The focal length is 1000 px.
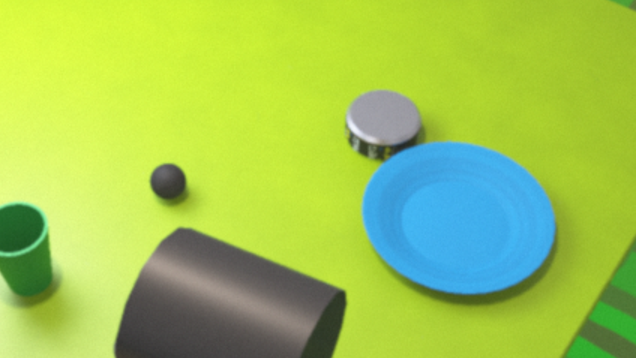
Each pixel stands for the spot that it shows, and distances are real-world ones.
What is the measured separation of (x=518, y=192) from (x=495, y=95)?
0.16 m

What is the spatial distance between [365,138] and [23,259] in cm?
39.1

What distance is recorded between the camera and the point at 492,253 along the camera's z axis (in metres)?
1.05

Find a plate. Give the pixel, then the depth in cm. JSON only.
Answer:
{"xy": [458, 217], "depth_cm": 108.1}

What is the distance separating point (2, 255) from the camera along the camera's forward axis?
934 mm

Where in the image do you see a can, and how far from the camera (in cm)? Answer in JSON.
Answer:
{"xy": [383, 125], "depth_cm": 112.3}

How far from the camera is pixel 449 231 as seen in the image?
3.508 ft

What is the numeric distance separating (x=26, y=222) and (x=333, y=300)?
2.136ft

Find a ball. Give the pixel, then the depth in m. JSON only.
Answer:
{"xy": [168, 181], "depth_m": 1.061}

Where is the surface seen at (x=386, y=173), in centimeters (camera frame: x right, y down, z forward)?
(7.5, -0.7, 110.0)

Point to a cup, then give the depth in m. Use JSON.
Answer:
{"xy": [18, 235], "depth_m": 1.002}

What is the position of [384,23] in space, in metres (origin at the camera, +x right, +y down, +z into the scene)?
(0.085, -0.199, 1.285)

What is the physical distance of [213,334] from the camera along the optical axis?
15.62 inches

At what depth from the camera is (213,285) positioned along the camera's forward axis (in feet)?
1.33

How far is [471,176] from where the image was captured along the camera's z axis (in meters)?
1.11

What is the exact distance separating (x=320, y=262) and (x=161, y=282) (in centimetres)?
64.2

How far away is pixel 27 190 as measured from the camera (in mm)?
1092

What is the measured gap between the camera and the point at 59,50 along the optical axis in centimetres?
123.6
